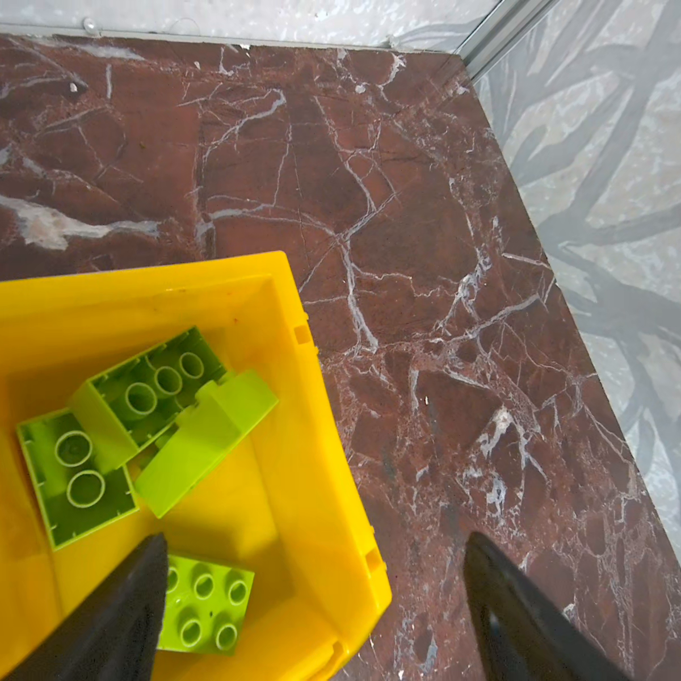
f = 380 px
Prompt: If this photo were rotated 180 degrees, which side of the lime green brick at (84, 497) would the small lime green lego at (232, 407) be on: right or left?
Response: left

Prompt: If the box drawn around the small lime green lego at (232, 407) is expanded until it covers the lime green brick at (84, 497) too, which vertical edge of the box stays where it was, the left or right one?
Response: right

